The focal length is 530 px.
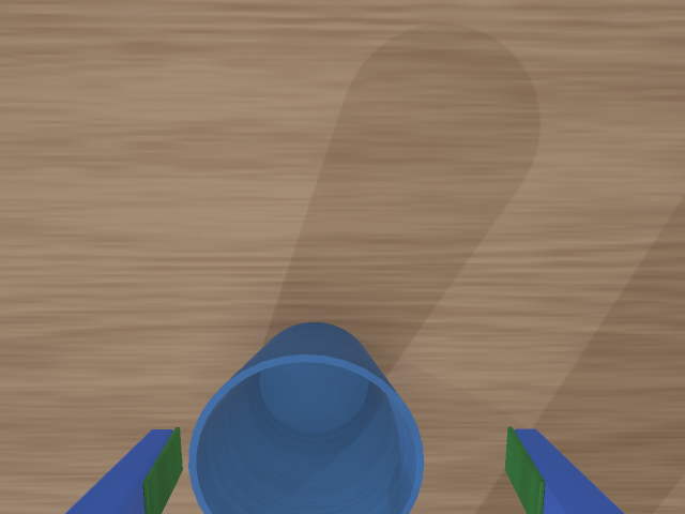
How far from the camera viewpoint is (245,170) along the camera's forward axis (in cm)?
26.5

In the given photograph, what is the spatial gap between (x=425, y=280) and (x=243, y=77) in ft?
0.45

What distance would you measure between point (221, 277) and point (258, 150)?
0.07 metres

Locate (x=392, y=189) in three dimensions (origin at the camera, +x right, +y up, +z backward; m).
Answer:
(0.025, 0.034, -0.268)

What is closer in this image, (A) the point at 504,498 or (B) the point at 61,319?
(B) the point at 61,319

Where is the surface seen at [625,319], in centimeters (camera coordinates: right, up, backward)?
(15.0, -3.3, -28.3)

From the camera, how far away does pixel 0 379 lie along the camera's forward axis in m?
0.28

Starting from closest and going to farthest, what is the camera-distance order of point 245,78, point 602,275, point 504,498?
point 245,78 → point 602,275 → point 504,498

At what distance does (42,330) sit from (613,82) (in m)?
0.32

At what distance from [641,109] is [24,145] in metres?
0.30

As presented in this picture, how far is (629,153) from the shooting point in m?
0.27

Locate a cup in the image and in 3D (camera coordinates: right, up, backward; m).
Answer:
[307, 433], at (-0.019, -0.095, -0.287)

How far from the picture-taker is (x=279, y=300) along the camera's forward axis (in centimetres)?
27.8

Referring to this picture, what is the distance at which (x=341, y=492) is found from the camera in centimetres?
24.5

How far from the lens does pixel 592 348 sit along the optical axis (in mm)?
286

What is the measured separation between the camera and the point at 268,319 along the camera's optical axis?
0.918 ft

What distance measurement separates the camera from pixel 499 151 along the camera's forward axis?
26.5cm

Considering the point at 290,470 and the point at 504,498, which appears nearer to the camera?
the point at 290,470
